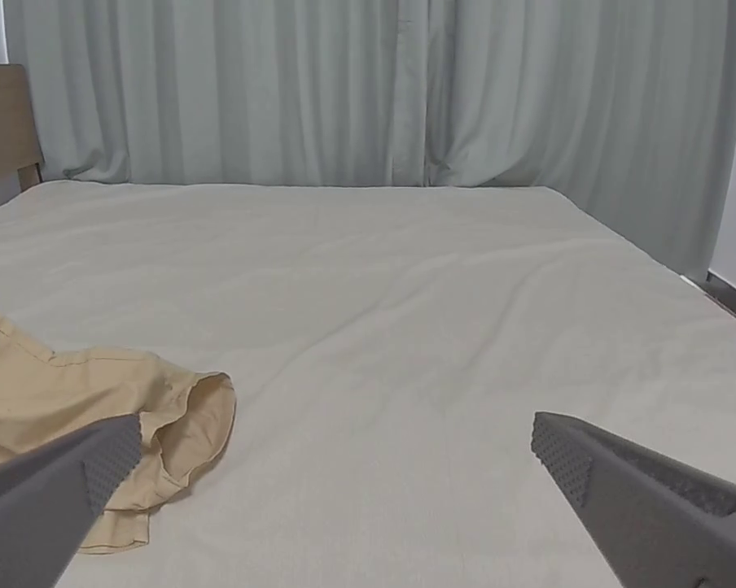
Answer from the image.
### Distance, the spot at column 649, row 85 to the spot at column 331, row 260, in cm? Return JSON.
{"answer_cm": 131.6}

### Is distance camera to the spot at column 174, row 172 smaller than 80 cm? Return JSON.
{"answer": false}

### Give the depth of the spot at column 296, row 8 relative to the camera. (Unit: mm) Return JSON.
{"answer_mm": 1121}

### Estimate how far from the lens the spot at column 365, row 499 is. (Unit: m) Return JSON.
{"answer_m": 0.396}

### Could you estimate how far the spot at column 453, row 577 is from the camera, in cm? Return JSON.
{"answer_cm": 33.0}

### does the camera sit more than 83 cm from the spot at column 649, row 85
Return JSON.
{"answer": true}

